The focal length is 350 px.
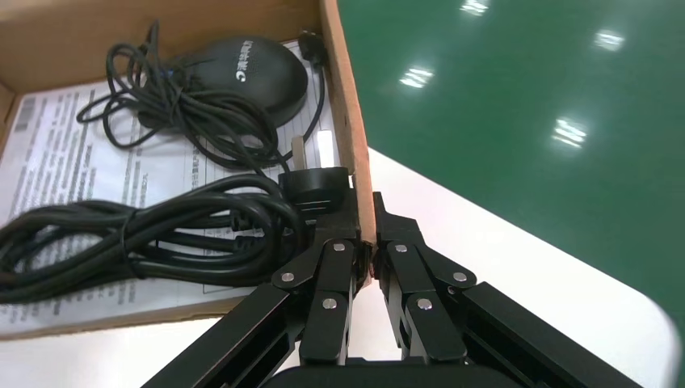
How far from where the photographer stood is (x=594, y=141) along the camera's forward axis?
48.9 cm

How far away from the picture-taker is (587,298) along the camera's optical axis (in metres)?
0.390

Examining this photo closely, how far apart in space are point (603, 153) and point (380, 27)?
40.6cm

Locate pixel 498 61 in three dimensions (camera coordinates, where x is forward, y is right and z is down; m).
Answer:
(0.567, 0.249, -0.222)

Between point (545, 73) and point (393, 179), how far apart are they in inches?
12.22

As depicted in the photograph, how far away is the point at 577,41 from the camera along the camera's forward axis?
22.31 inches

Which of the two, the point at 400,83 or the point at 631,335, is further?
the point at 400,83

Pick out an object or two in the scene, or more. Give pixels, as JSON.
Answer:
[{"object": "computer mouse", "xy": [241, 73]}]

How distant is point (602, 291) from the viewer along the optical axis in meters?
0.391

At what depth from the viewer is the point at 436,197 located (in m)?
0.458

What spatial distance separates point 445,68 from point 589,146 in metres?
0.240

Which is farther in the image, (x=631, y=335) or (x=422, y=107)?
(x=422, y=107)

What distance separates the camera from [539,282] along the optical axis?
403mm

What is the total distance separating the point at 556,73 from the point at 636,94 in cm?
11.2

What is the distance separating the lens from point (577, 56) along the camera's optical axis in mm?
554

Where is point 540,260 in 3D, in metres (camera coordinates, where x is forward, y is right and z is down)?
(0.413, 0.231, 0.074)

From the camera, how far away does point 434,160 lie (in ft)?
1.643
